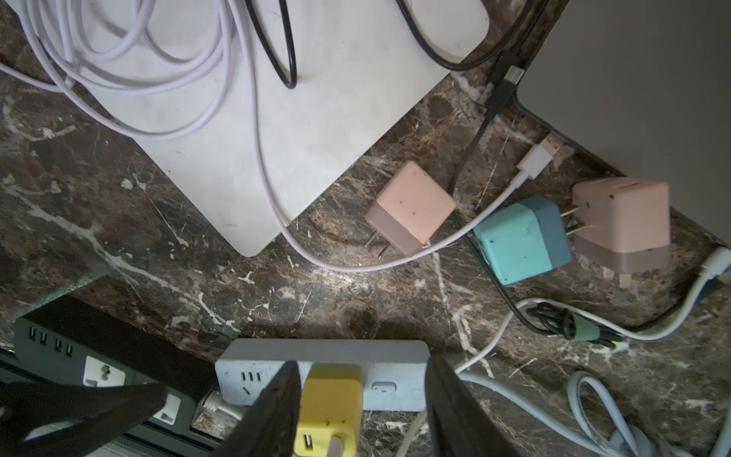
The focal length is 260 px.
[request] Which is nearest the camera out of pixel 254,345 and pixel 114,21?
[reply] pixel 114,21
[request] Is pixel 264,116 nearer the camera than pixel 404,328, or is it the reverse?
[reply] pixel 264,116
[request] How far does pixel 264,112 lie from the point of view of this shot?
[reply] 16.2 centimeters
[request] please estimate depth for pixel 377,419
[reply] 24.5 centimeters
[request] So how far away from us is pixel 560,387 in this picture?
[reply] 21.9 centimeters
